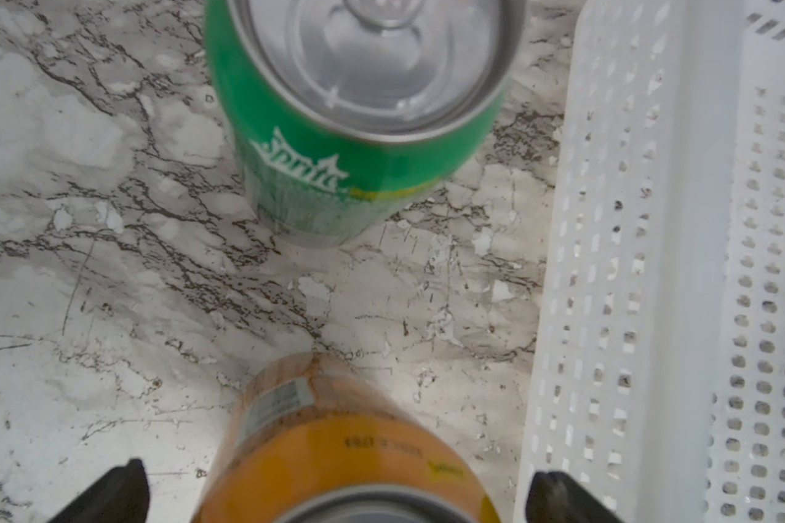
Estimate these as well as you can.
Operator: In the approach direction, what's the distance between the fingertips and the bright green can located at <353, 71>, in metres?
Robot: approximately 0.013 m
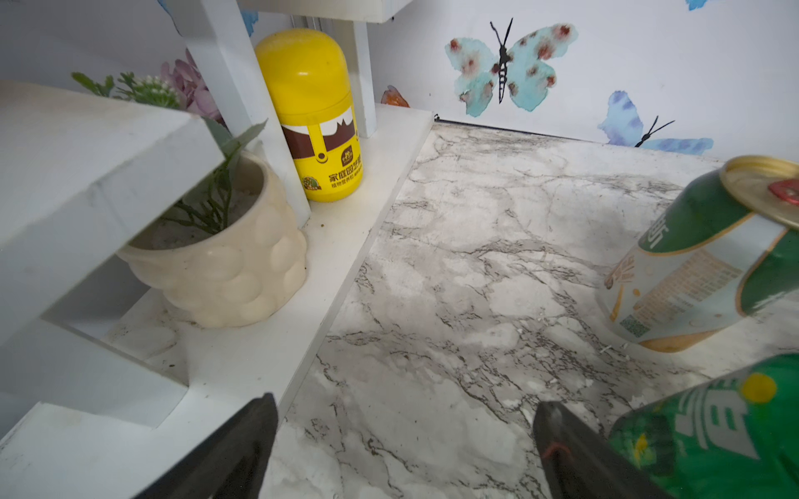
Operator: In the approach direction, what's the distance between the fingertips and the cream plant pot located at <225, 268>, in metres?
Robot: approximately 0.075 m
